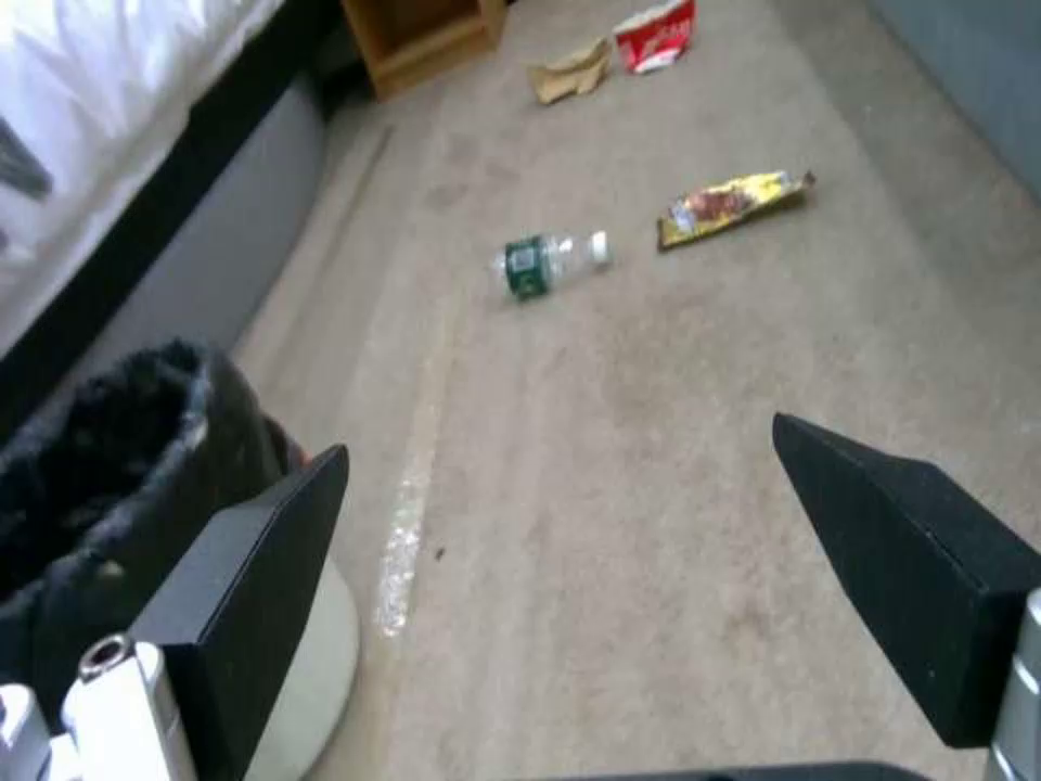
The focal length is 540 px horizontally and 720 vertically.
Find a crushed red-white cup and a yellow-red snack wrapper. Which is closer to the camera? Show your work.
Crushed red-white cup: pixel (656, 34), depth ≈ 108.9 cm
Yellow-red snack wrapper: pixel (710, 209), depth ≈ 74.5 cm
Comparison: 74.5 < 108.9
Closer to the camera: yellow-red snack wrapper
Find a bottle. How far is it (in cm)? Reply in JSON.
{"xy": [532, 264], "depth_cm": 76.7}
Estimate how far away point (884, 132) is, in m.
0.728
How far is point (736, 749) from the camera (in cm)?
39.0
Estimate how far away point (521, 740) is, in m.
0.448
